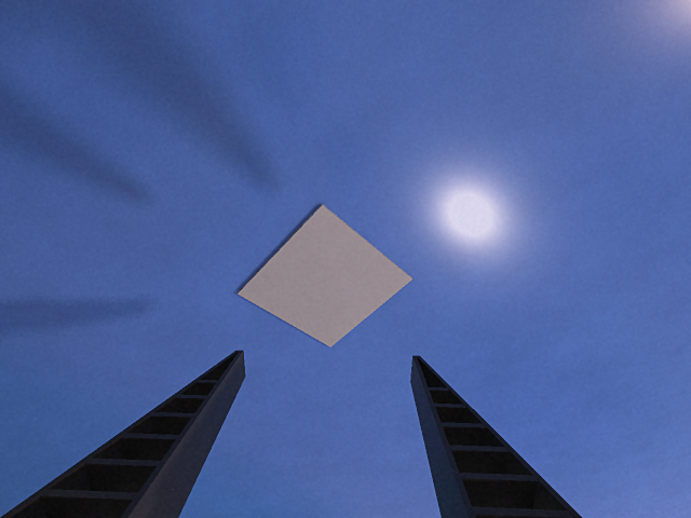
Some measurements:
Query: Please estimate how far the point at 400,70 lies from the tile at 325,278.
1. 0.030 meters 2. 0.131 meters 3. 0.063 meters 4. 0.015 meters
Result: 2.
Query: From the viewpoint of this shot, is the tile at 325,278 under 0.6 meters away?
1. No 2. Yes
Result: 2.
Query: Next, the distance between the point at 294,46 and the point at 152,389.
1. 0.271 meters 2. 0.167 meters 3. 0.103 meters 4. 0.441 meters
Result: 1.
